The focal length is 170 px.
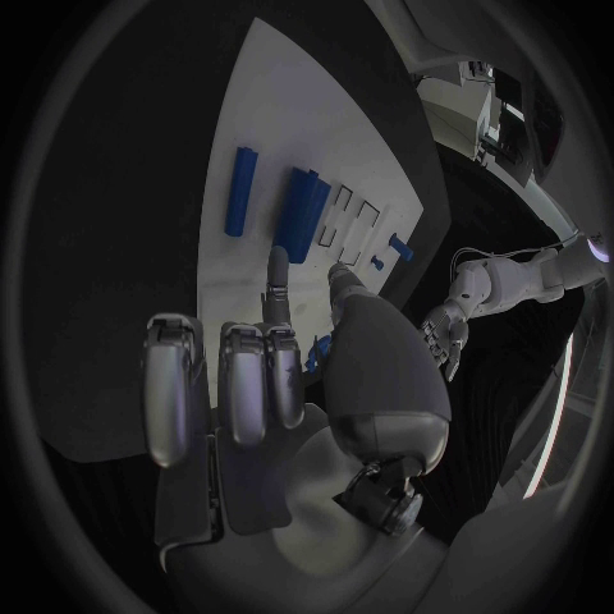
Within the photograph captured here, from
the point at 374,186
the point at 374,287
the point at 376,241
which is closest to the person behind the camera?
the point at 374,186

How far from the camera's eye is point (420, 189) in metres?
0.260

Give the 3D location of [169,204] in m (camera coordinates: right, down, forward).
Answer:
(-0.092, -0.057, 0.089)

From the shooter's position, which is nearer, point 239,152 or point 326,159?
point 239,152

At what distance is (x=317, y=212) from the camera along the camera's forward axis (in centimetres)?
12.9

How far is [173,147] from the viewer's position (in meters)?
0.071

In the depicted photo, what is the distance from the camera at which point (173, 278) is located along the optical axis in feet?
0.390

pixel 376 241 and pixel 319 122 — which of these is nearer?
pixel 319 122

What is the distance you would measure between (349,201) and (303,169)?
0.061 m

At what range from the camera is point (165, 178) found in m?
0.079

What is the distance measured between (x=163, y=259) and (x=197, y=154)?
2.69 inches

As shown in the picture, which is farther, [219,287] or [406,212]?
[406,212]

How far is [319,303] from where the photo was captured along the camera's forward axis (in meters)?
0.257

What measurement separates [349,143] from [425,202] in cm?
28.4

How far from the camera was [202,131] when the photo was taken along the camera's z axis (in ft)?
0.251

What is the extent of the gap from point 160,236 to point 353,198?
7.10 inches

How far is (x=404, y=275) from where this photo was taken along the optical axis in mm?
460

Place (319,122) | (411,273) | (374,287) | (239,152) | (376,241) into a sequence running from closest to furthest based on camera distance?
(239,152) < (319,122) < (376,241) < (374,287) < (411,273)

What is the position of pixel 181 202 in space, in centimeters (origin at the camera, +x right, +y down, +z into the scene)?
(-8.6, -5.9, 9.4)

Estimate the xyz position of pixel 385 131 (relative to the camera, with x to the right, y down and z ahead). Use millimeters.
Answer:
(98, -168, 150)

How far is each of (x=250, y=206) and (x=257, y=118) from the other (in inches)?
2.15

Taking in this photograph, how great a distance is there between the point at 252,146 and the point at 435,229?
1.921ft

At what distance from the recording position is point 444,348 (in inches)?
11.85
